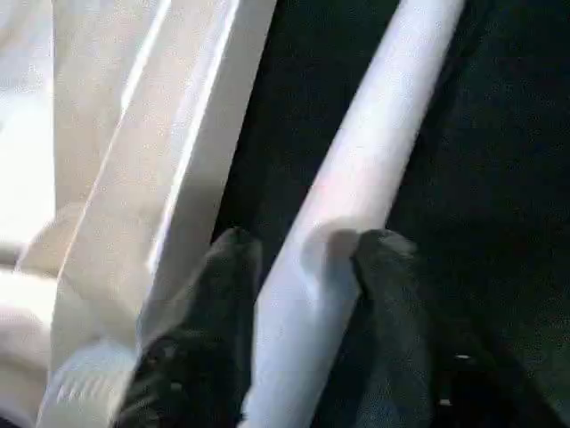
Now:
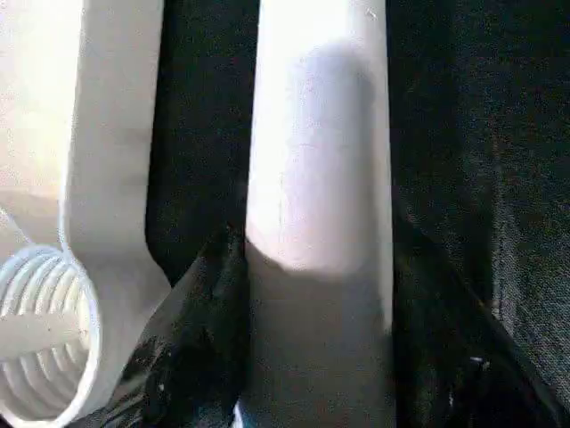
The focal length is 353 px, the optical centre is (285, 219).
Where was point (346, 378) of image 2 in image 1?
out of view
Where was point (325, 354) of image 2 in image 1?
out of view
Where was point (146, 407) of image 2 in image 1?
on the gripper
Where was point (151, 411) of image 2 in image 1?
on the gripper
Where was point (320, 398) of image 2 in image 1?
out of view
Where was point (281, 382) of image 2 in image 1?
out of view
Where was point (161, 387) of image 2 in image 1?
on the gripper
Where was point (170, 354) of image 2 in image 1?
on the gripper
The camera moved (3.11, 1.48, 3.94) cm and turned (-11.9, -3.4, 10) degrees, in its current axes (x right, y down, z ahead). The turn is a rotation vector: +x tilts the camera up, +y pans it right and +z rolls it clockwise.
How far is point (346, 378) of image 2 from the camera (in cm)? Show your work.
Match in image 1: out of view, so can't triangulate
Depth ≈ 7.8 cm
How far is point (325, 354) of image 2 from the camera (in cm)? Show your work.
Match in image 1: out of view, so can't triangulate
Depth ≈ 7.9 cm
